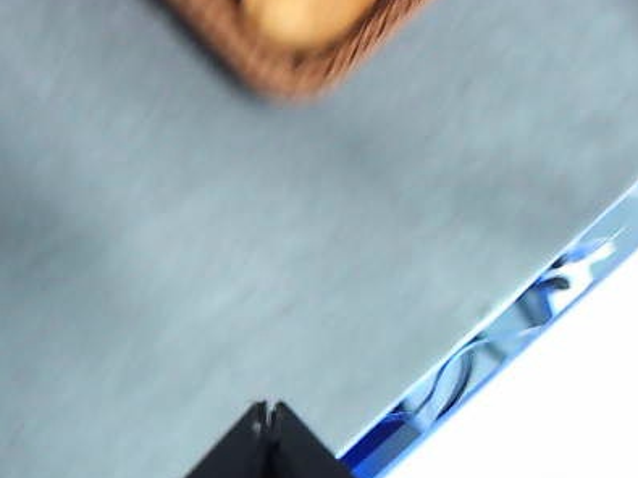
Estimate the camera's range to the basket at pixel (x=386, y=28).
Somewhere near 463 millimeters.
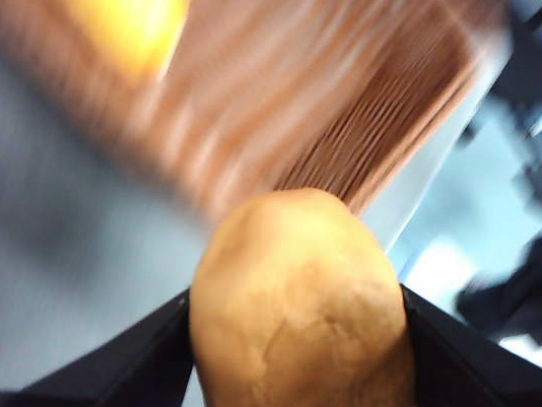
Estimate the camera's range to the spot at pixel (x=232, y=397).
Somewhere near 99 millimeters.
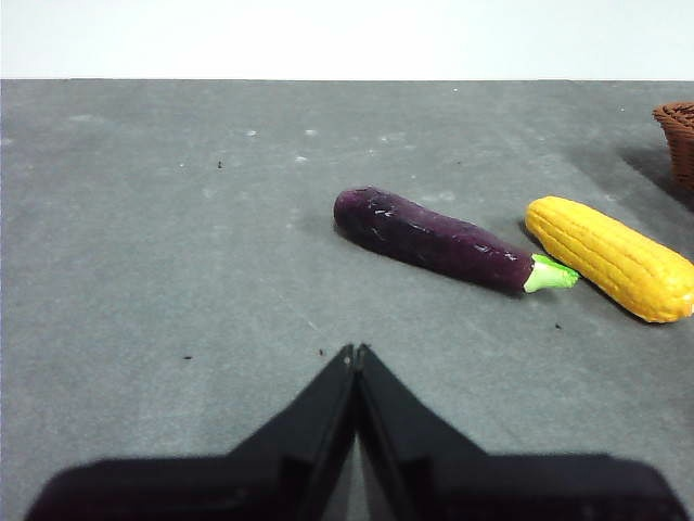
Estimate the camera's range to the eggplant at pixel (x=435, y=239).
Somewhere near 328 millimeters.
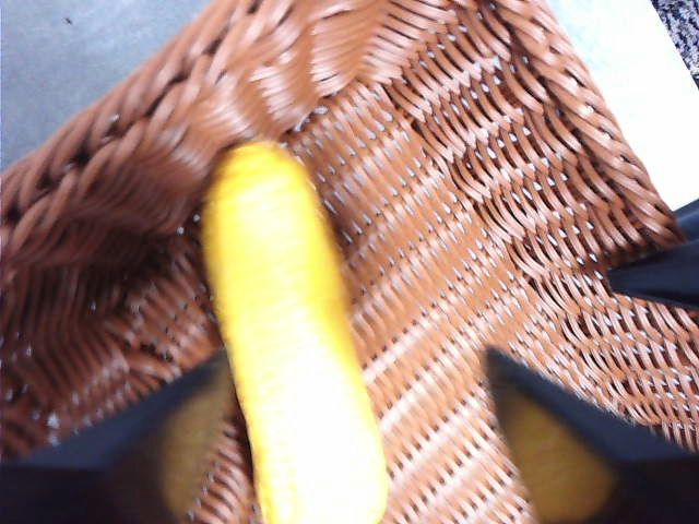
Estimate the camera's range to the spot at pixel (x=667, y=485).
Somewhere near 81 millimeters.
